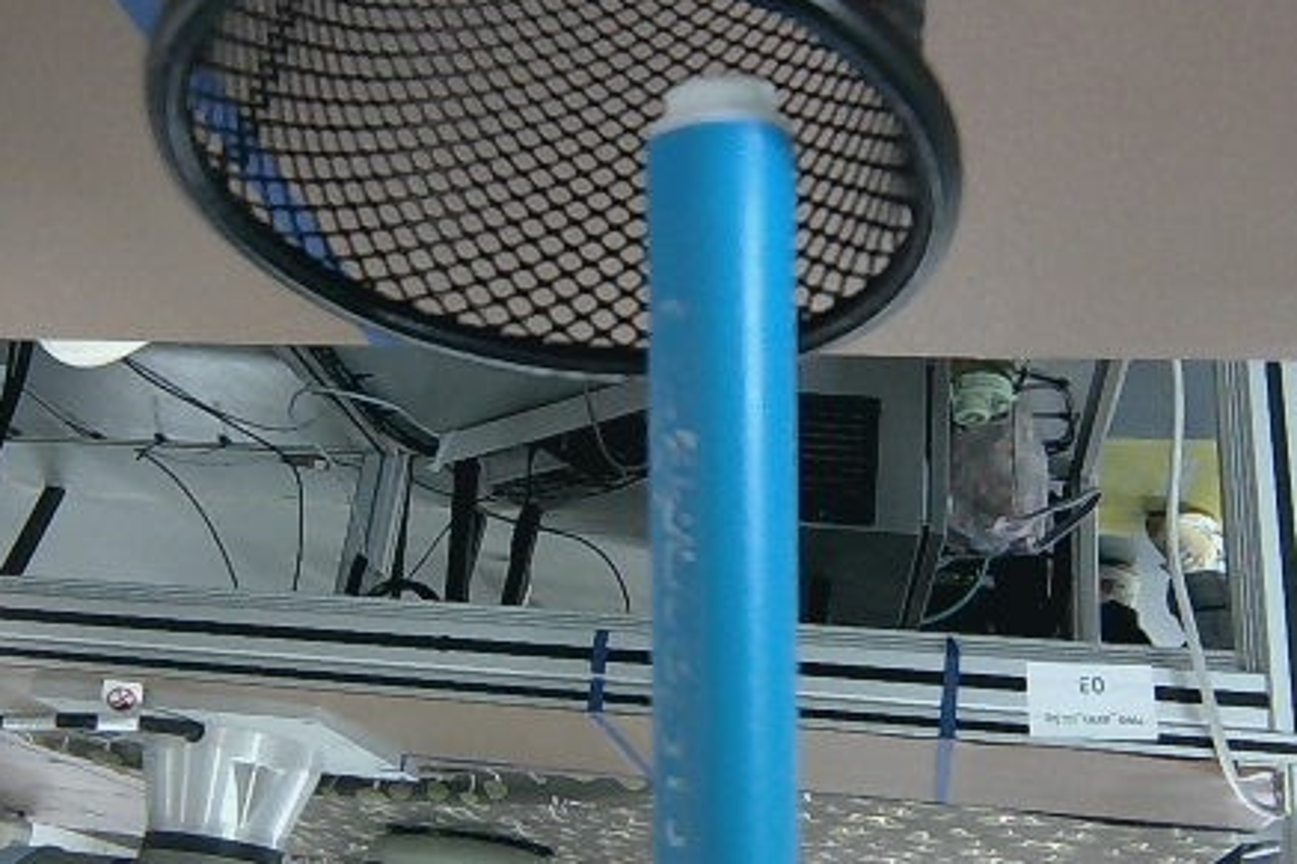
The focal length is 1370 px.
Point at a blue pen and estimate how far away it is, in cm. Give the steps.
Position in the image: (725, 622)
Edge pixels: (655, 617), (798, 615)
Size in the image = √((798 − 655)² + (617 − 615)²) = 143 px
Actual size ≈ 1.3 cm
Depth = focal length × actual size ÷ size in the image = 1370 × 1.3 ÷ 143 = 12.5 cm
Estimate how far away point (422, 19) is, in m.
0.188
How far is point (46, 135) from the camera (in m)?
0.332
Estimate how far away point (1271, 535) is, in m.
0.932
